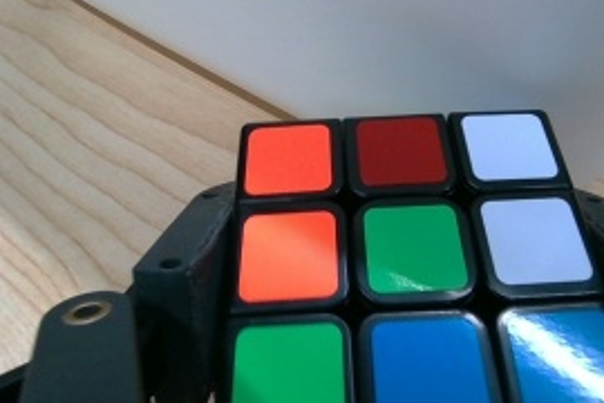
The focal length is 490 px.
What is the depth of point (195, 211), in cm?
8.6
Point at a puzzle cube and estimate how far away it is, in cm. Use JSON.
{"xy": [408, 278], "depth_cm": 7.6}
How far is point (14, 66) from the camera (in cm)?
18.4
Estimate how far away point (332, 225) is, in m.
0.083
